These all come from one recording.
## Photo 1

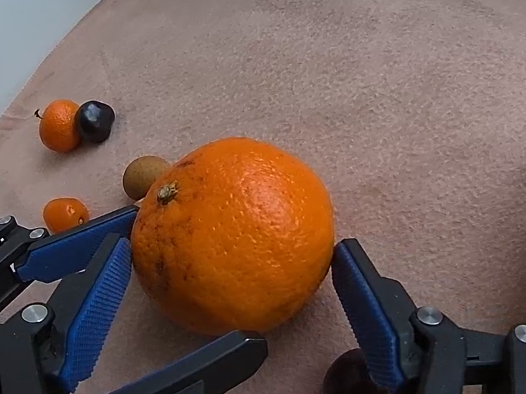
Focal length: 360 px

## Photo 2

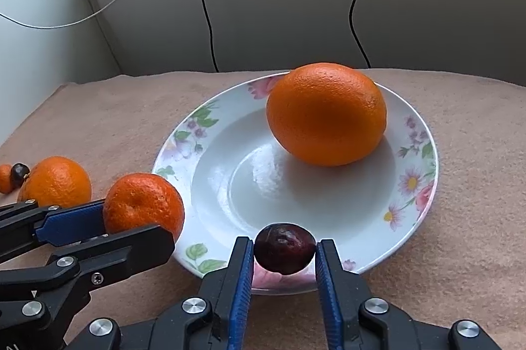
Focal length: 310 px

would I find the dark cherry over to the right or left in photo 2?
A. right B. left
B
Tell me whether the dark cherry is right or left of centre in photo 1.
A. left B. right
B
